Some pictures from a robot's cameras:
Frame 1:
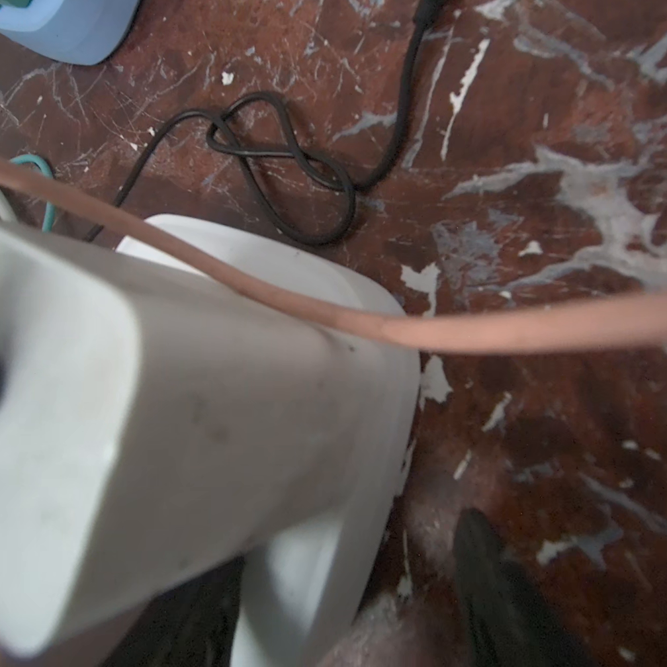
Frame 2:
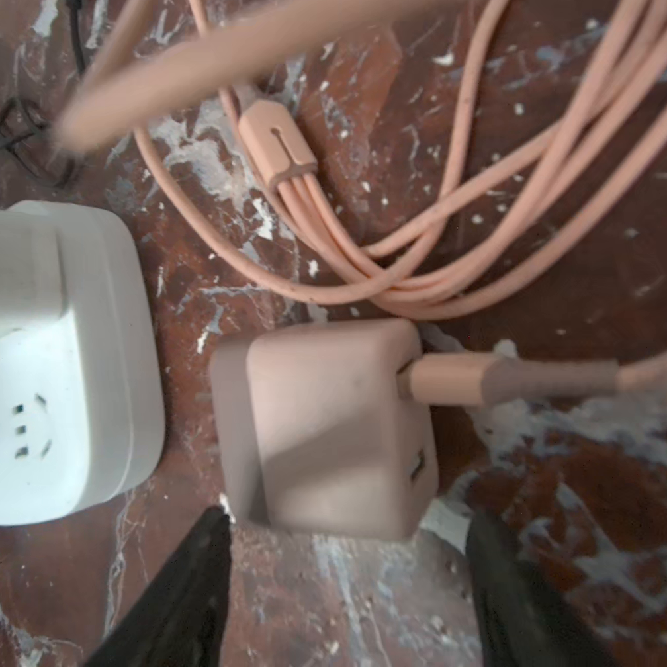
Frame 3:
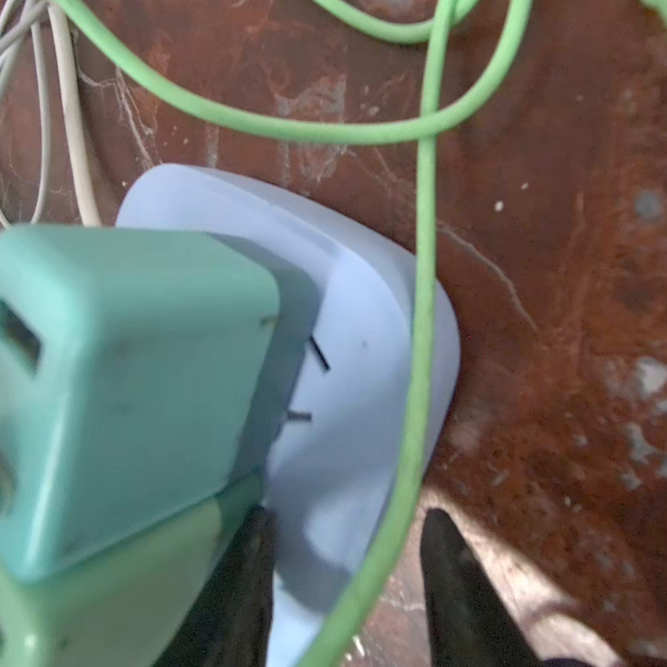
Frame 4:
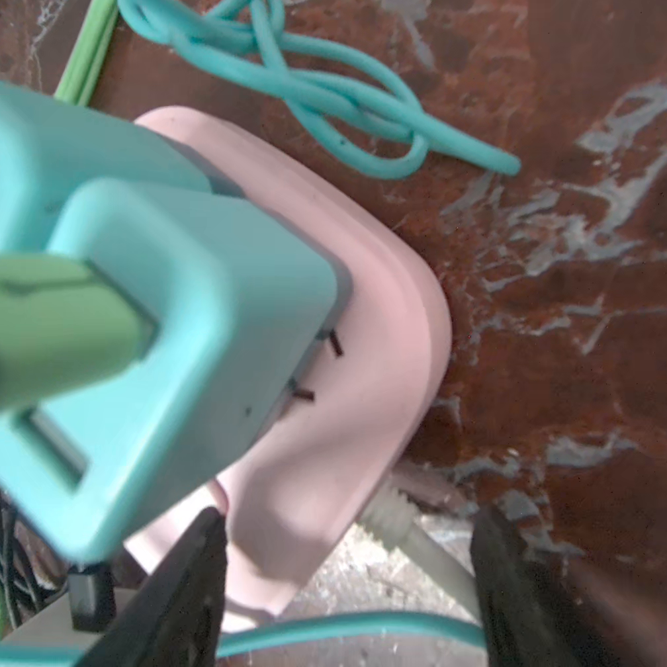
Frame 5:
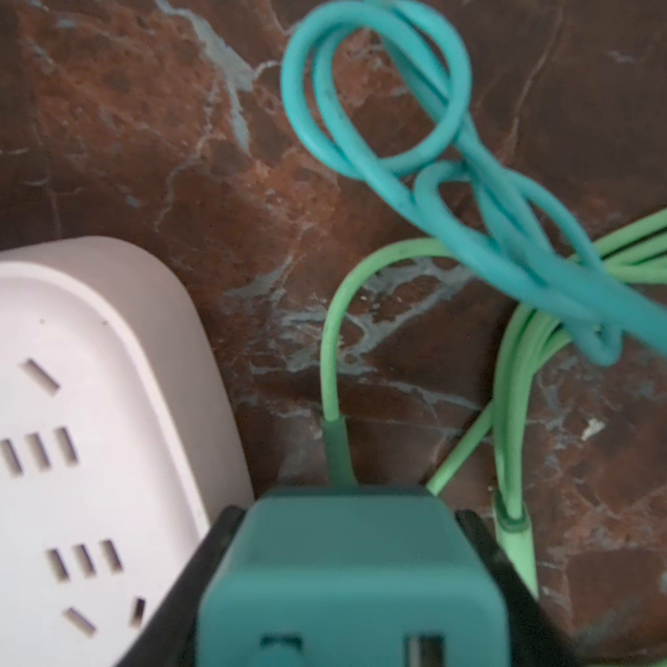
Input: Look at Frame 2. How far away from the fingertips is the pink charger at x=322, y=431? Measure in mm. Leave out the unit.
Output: 21
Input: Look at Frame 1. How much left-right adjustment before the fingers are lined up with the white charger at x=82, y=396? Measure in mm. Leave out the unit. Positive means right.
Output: -23
